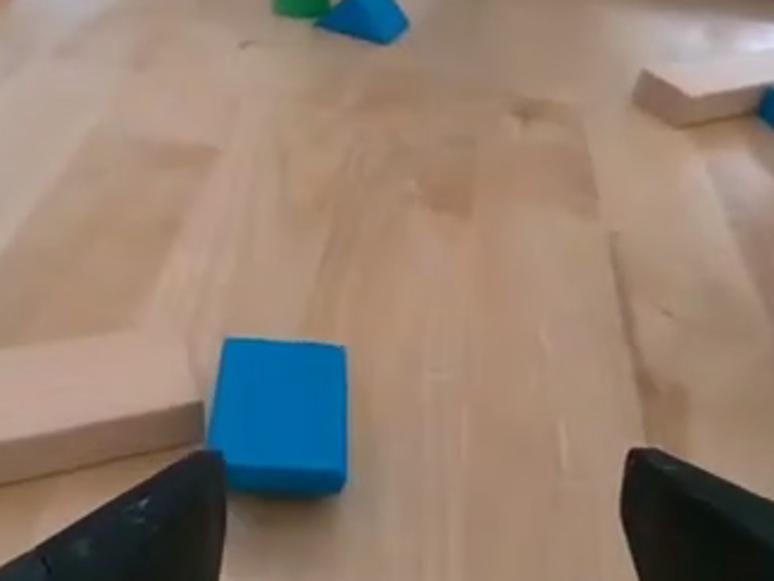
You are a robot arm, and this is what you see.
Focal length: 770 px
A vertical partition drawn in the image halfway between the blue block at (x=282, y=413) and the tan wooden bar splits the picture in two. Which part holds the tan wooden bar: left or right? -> Left.
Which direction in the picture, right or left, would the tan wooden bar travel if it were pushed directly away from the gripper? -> Left.
